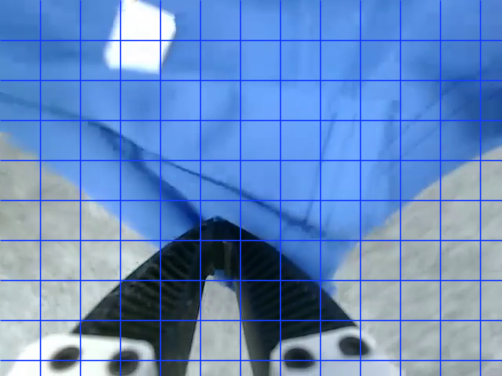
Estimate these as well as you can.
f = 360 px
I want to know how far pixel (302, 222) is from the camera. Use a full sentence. The estimated depth of pixel (302, 222) from the camera is 0.15 m.
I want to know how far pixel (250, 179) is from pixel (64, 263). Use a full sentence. The segment joining pixel (250, 179) and pixel (64, 263) has a length of 0.10 m.
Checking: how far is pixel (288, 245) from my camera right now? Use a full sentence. The distance between the lens and pixel (288, 245) is 0.15 m.
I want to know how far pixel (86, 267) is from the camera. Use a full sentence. In this image, the depth of pixel (86, 267) is roughly 0.17 m.
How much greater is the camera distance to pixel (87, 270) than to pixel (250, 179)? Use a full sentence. The distance from the camera to pixel (87, 270) exceeds that to pixel (250, 179) by 0.03 m.
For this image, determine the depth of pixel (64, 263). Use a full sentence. Pixel (64, 263) sits 0.17 m from the camera.
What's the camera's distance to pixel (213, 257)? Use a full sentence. Measured from the camera, pixel (213, 257) is 0.12 m away.
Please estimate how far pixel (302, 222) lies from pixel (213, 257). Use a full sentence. The actual distance between pixel (302, 222) and pixel (213, 257) is close to 0.04 m.
